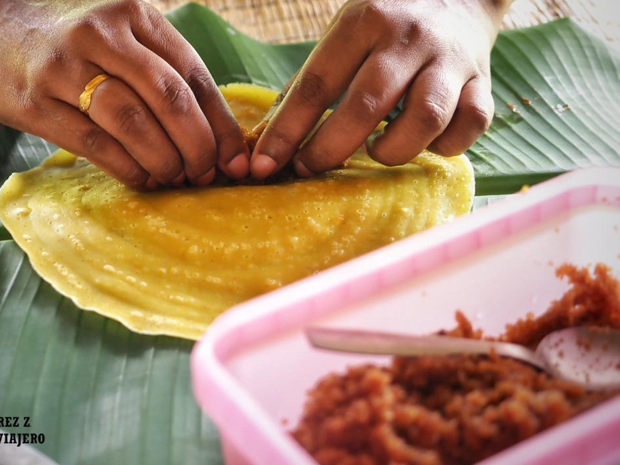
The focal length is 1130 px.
Operator: From the image, estimate how long the rolled pancake seen at (216,231) really is. [m]
Robot: 0.190 metres
Operator: Camera-to-rolled pancake seen at (216,231) range in m?
Robot: 0.472 metres
